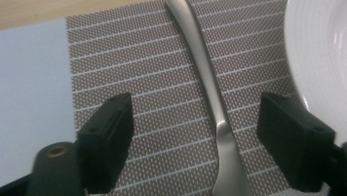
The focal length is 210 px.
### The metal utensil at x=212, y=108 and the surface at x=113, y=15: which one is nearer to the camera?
metal utensil at x=212, y=108

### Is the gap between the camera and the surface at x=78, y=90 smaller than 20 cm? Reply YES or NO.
YES

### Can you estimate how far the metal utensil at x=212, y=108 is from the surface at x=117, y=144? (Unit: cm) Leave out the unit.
6.7

